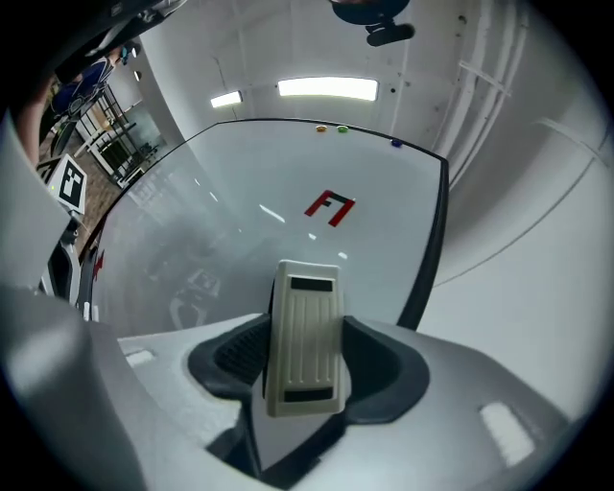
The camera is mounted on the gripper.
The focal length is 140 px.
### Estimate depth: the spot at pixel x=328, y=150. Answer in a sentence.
The spot at pixel x=328, y=150 sits about 28.0 cm away.

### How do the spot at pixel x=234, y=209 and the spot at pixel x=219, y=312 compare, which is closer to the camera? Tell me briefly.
The spot at pixel x=219, y=312, by the look of it.

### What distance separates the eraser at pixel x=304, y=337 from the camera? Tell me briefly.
Roughly 8.8 cm.

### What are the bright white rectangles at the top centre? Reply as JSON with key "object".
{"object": "ceiling lights"}

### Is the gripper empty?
No, it's holding something.

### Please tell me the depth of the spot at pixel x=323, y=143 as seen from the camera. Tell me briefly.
Somewhere near 30.1 cm.

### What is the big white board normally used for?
Writing and drawing with markers

